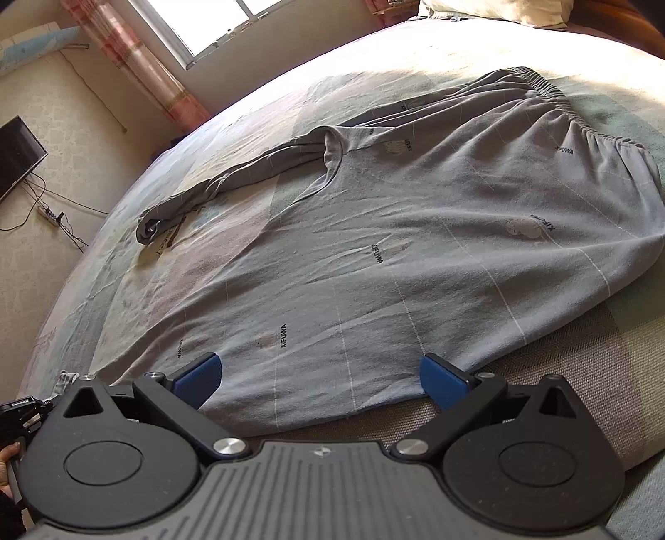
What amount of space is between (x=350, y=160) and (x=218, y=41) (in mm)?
2621

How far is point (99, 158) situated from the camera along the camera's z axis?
1.822 metres

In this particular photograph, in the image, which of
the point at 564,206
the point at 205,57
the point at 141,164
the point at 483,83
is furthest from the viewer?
the point at 141,164

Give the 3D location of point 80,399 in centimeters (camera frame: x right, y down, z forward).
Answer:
(-6.7, 3.2, 6.2)

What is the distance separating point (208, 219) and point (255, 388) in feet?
1.035

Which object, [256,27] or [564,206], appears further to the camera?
[256,27]

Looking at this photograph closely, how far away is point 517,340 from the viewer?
0.416ft

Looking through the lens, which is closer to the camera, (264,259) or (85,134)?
(264,259)

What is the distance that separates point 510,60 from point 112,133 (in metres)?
2.825

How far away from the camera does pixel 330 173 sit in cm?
29.2

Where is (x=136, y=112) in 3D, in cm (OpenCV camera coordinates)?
(-166.2, -155.2, 208.5)

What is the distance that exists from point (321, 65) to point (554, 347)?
1.097 meters

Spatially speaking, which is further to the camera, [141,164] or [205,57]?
[141,164]

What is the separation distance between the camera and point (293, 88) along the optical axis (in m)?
0.774

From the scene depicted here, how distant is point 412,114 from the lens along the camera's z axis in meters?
0.273

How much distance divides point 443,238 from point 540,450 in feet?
0.533

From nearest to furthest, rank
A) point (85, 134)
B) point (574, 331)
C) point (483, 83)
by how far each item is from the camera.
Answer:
point (574, 331) < point (483, 83) < point (85, 134)

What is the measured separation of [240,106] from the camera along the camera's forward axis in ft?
3.533

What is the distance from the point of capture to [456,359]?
0.460 feet

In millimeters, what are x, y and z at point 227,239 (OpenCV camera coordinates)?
(-112, -55, 350)

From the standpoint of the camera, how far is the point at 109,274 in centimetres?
56.6

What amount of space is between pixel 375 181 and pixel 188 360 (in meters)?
0.225

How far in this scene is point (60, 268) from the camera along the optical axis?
4.667 ft
